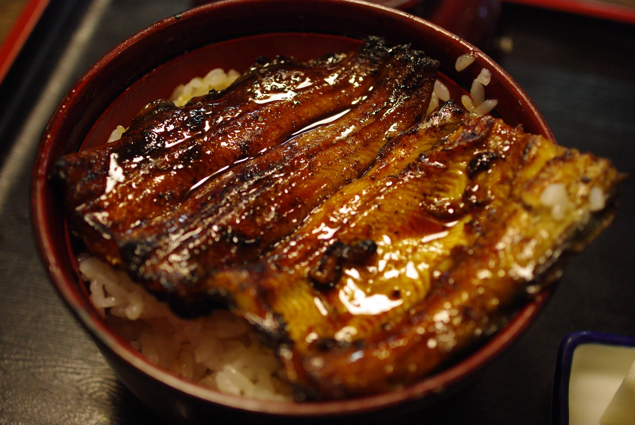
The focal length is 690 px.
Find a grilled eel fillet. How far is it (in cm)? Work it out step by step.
Position in the image: (421, 252)
Edges: (275, 337), (605, 160)
Apparent span = sqrt((605 - 275)^2 + (337 - 160)^2) = 374 px
Physical span ≈ 10.5 cm
Distance from the camera = focal length * physical span / apparent span = 690 * 10.5 / 374 = 19.4 cm
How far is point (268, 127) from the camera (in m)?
0.231
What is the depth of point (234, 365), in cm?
20.8
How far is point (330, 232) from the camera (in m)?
0.205
